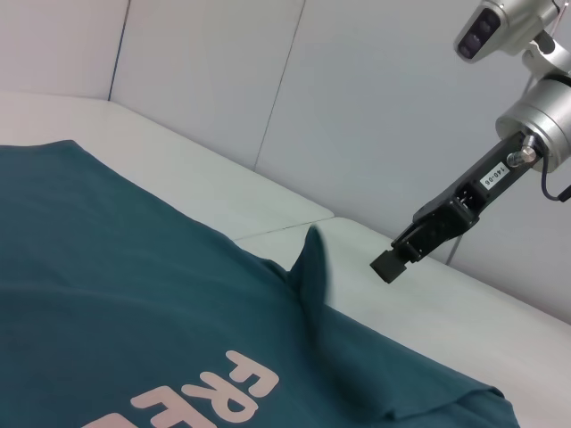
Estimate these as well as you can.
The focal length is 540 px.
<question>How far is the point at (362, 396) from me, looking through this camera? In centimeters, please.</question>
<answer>43.0 centimeters</answer>
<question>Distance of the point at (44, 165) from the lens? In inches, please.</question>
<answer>27.2 inches</answer>
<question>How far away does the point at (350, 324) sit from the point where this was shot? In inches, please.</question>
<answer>20.6 inches</answer>
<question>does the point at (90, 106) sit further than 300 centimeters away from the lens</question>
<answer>Nope</answer>
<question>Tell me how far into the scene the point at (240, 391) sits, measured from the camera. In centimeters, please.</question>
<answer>39.0 centimeters</answer>
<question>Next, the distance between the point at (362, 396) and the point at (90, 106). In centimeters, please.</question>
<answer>85.0 centimeters</answer>
